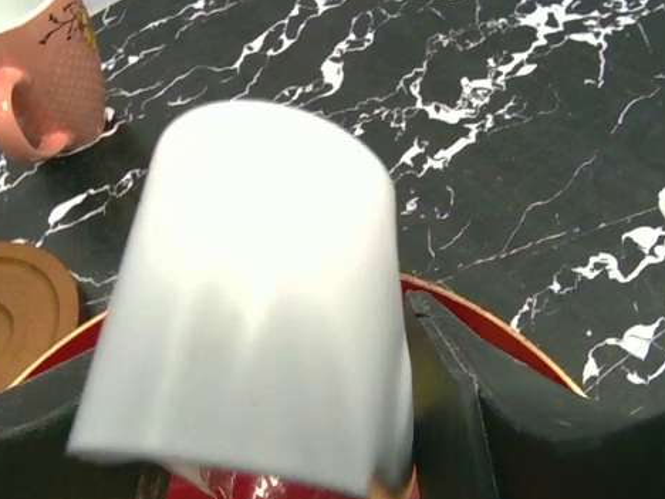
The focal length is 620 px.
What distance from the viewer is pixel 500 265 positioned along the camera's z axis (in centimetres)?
32.4

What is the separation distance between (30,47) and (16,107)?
0.034 meters

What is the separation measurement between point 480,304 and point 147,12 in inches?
12.88

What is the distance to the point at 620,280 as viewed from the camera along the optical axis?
1.036 ft

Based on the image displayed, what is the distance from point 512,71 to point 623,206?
119 millimetres

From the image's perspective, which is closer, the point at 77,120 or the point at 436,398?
the point at 436,398

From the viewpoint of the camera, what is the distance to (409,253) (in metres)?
0.331

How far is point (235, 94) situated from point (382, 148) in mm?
107

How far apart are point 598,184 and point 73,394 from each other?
32.8 cm

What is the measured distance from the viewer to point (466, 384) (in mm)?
86

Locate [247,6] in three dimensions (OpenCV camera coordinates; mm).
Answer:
(-63, -180, 450)

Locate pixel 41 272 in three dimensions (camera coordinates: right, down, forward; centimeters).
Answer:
(-15.3, 1.2, 32.4)

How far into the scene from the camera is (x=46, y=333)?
30.5cm

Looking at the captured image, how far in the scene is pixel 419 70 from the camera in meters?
0.404

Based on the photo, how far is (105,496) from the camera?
0.081 metres

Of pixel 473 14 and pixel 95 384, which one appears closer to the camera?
pixel 95 384

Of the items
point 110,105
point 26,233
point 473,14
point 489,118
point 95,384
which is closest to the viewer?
point 95,384

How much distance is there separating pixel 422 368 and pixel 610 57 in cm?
36.6

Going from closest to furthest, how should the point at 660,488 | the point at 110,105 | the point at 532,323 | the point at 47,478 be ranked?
the point at 660,488 → the point at 47,478 → the point at 532,323 → the point at 110,105

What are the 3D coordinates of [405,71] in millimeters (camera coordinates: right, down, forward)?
(48, -118, 405)

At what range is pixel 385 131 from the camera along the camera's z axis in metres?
0.377

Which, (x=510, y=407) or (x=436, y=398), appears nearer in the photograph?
(x=510, y=407)

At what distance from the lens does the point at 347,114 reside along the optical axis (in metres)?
0.387
